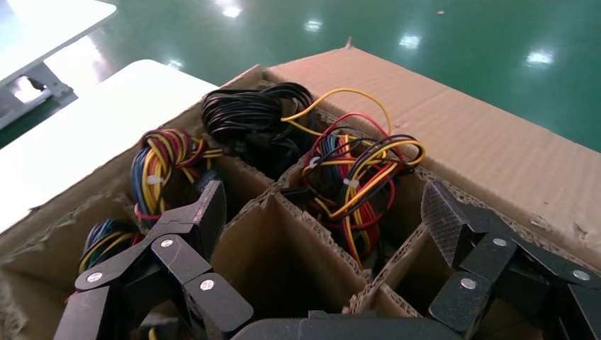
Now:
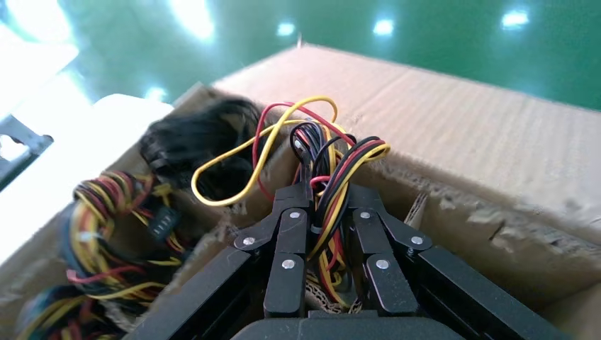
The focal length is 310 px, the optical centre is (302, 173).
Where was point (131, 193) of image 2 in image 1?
[186, 151]
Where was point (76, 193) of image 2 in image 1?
[146, 140]
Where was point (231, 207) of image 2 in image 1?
[277, 180]
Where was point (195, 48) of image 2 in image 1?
[223, 27]
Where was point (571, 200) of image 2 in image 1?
[578, 226]
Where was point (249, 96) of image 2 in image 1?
[304, 86]
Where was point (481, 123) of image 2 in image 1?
[508, 148]
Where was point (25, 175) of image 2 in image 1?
[49, 120]
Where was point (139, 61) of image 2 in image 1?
[166, 29]
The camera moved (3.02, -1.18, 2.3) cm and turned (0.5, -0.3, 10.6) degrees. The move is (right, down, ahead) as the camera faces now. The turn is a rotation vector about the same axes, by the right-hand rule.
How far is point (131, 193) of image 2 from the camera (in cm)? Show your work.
Same point in image 1: (186, 151)
Lens distortion: small
Without the rotation = (186, 151) rotated by (-0.5, 0.3, -10.6) degrees = (186, 175)
Disparity in x = 186 - 131 = 55 px
Pixels from centre = 186 - 302 = -116 px
Depth = (focal length × move right - pixels from centre × move ahead) / disparity = (310 × 3.02 - (-116) × 2.3) / 55 = (936.2 - (-266.8)) / 55 = 1203 / 55 = 21.9 cm
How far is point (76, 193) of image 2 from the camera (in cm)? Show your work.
Same point in image 1: (146, 140)
Lens distortion: small
Without the rotation = (146, 140) rotated by (-0.5, 0.3, -10.6) degrees = (145, 172)
Disparity in x = 145 - 76 = 69 px
Pixels from centre = 145 - 302 = -157 px
Depth = (focal length × move right - pixels from centre × move ahead) / disparity = (310 × 3.02 - (-157) × 2.3) / 69 = (936.2 - (-361.1)) / 69 = 1297.3 / 69 = 18.8 cm
